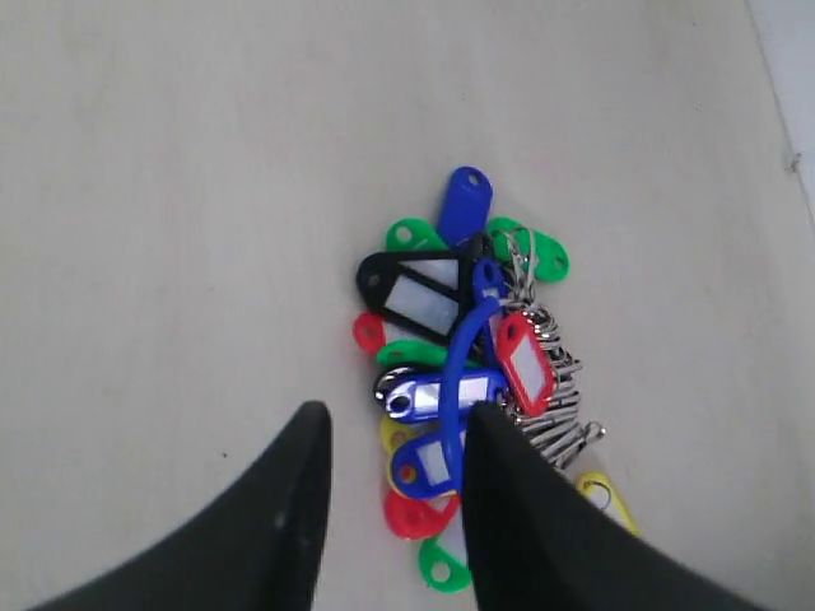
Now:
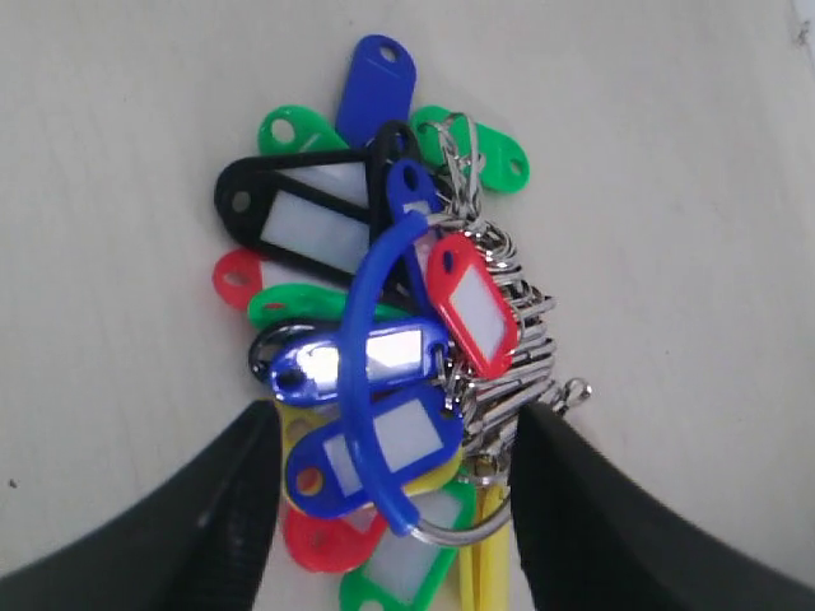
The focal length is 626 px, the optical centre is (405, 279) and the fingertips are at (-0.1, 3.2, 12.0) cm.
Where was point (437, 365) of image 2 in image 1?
[497, 403]
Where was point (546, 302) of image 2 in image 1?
[576, 364]
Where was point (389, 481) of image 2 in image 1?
[462, 477]
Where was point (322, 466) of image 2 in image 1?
[415, 464]
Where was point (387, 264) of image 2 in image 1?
[473, 330]
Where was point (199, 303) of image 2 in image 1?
[342, 347]
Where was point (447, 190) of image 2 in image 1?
[510, 279]
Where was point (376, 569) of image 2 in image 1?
[446, 539]
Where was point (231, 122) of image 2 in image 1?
[367, 220]
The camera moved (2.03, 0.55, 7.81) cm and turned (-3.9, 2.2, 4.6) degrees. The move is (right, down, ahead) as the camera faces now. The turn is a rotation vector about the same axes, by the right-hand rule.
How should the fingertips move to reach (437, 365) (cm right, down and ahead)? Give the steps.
In image 1: (497, 403)
Lens distortion: small
Corrected for the turn = (497, 403) rotated by (3.9, -2.2, -4.6) degrees = (480, 352)
Shift in x = 480 - 437 = 43 px
Pixels from centre = 480 - 405 = 75 px
Depth = (focal length * move right - pixels from centre * move ahead) / shift = (626 * 2.03 - 75 * 7.81) / 43 = (1270.78 - 585.75) / 43 = 685.03 / 43 = 15.9 cm
Right of the camera = (x - centre x) * depth / focal length = (437 - 405) * 15.9 / 626 = 0.8 cm
Down from the camera = (y - centre y) * depth / focal length = (365 - 279) * 15.9 / 626 = 2.2 cm
From the fingertips = (right, down, depth) - fingertips = (0.8, 2.2, 15.9) - (-0.1, 3.2, 12.0) = (0.9, -1.0, 3.9) cm
Would the fingertips close on that exact spot? no
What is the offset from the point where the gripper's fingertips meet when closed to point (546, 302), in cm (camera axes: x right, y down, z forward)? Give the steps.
In image 1: (576, 364)
Lens distortion: small
Corrected for the turn = (576, 364) rotated by (3.9, -2.2, -4.6) degrees = (554, 308)
Shift in x = 554 - 546 = 8 px, too small to triangulate
Estimated depth: about 19.7 cm
Right of the camera = (x - centre x) * depth / focal length = (546 - 405) * 19.7 / 626 = 4.4 cm
Down from the camera = (y - centre y) * depth / focal length = (302 - 279) * 19.7 / 626 = 0.7 cm
From the fingertips = (right, down, depth) - fingertips = (4.4, 0.7, 19.7) - (-0.1, 3.2, 12.0) = (4.5, -2.5, 7.7) cm
Would the fingertips close on that exact spot? no
